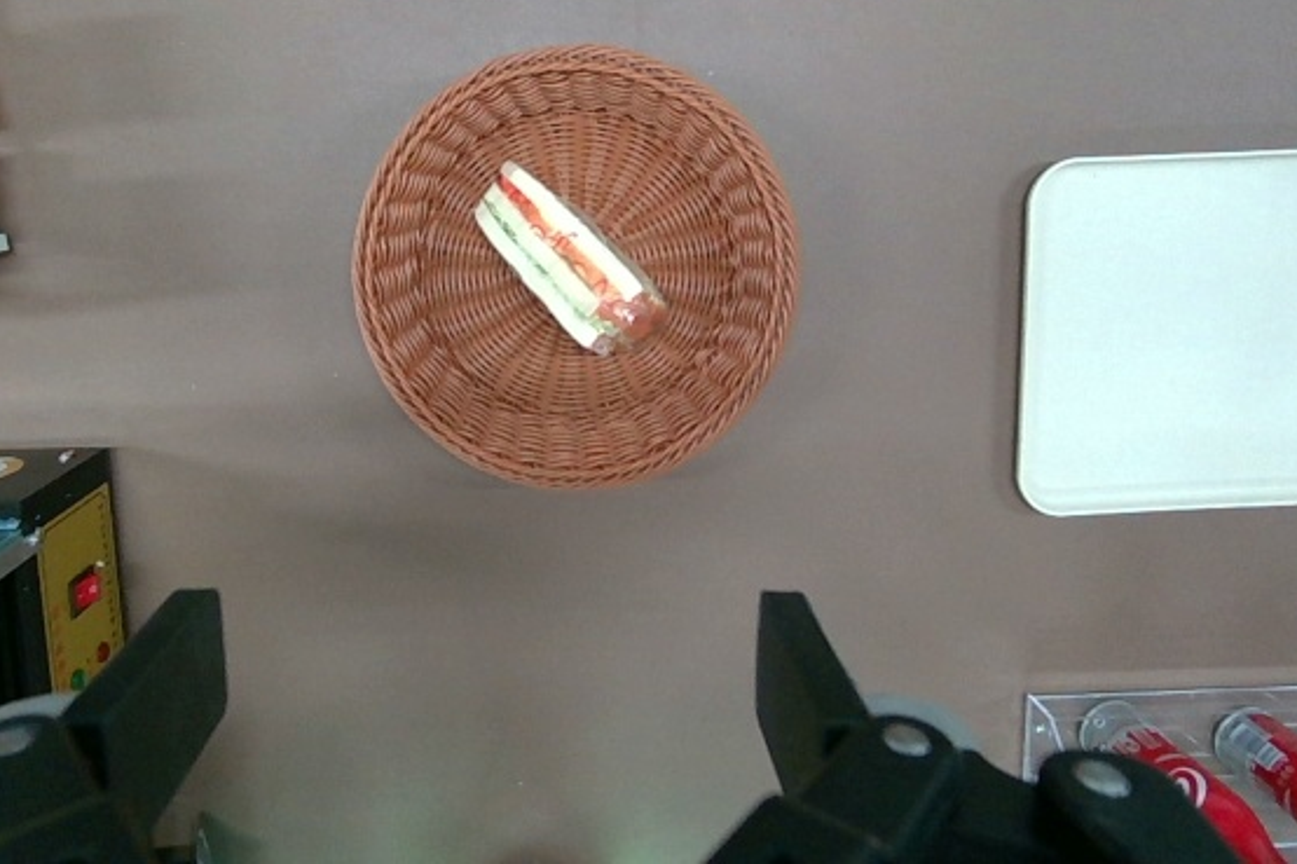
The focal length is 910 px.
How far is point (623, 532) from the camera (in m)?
0.65
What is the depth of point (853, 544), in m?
0.66
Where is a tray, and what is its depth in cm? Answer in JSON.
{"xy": [1164, 284], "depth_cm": 63.3}
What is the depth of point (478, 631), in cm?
66.0
